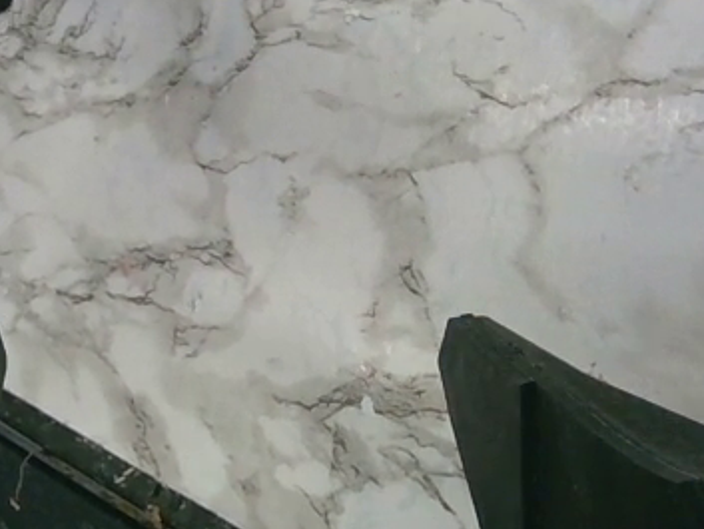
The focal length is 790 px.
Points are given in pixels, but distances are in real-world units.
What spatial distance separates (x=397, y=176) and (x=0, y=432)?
0.957ft

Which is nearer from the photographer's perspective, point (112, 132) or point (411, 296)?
point (411, 296)

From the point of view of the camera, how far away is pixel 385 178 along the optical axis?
0.291 meters

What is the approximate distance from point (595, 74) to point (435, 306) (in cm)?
9.2

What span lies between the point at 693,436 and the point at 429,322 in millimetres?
191

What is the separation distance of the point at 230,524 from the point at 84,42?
24.5cm

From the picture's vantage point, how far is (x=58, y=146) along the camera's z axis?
396 millimetres

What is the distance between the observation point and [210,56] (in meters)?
0.337

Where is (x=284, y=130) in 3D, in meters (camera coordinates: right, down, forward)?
(-0.028, -0.054, 0.316)

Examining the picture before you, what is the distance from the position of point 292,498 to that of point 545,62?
19.0 centimetres

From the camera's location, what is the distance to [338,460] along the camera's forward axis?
30.5cm

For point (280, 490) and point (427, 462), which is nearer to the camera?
point (427, 462)

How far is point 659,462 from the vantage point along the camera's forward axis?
83 mm

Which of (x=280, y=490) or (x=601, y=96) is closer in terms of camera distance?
(x=601, y=96)

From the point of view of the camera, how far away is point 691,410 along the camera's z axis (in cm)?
23.9

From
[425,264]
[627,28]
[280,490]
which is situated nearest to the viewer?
[627,28]

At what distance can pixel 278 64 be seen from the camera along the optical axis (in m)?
0.317

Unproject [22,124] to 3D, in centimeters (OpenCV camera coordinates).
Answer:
(-18.2, -7.7, 41.3)

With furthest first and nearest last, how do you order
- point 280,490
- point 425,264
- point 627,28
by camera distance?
point 280,490 → point 425,264 → point 627,28

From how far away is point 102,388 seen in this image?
0.380 m

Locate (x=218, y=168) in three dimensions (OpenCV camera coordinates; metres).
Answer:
(-0.058, -0.042, 0.335)

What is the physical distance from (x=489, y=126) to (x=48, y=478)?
297 mm

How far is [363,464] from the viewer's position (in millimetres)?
299
